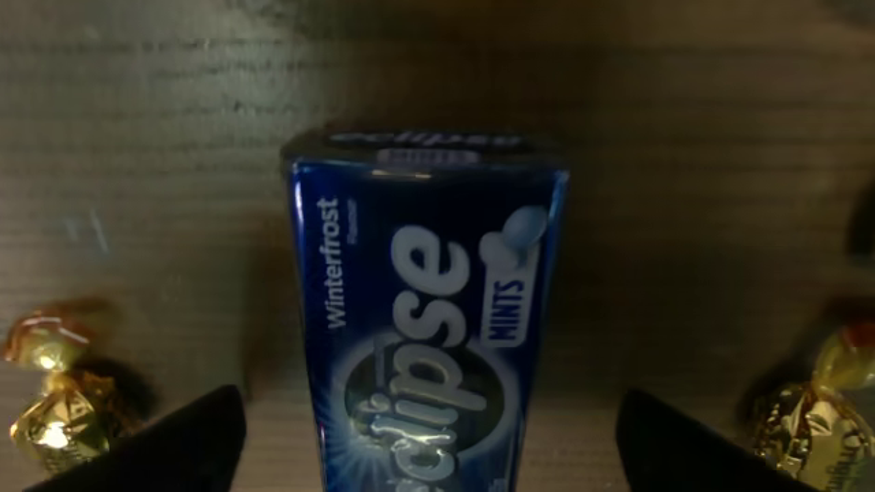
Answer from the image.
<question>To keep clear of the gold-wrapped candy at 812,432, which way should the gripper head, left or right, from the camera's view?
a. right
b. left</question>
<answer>b</answer>
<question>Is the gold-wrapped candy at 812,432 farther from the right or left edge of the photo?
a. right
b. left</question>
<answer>b</answer>
